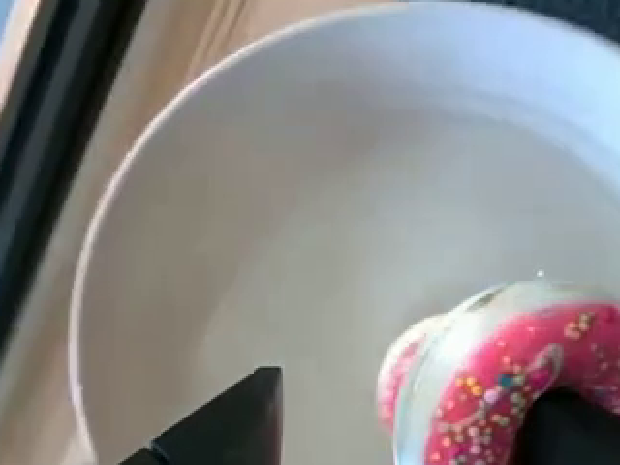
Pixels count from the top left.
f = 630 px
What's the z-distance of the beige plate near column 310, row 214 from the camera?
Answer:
About 17.9 cm.
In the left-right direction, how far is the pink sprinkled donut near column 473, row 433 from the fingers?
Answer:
About 0.7 cm right, I think.
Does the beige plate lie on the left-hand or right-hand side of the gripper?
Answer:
Easy: left.
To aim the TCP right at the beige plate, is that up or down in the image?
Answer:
Should be up.
